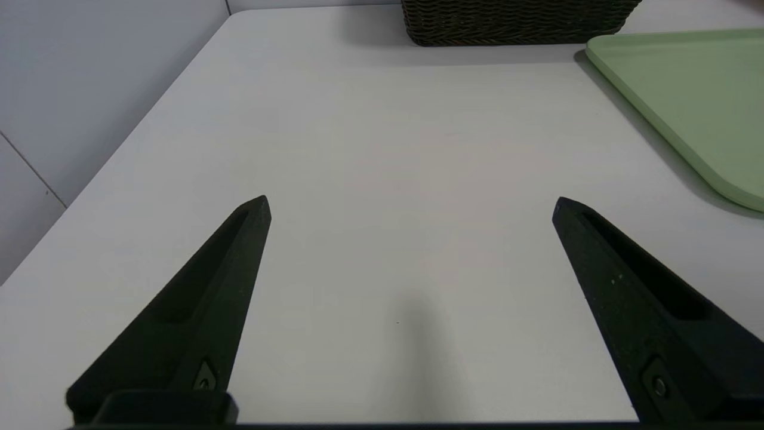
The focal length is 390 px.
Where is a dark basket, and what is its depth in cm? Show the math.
Pixel: (513, 24)
Opposite edges: (404, 23), (624, 23)
Size in the image = 624 - 404 = 220 px
Actual size ≈ 23.6 cm
Distance = focal length * actual size / size in the image = 390 * 23.6 / 220 = 41.8 cm
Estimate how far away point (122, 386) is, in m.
0.061
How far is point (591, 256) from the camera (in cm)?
10.1
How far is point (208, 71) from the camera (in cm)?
41.5
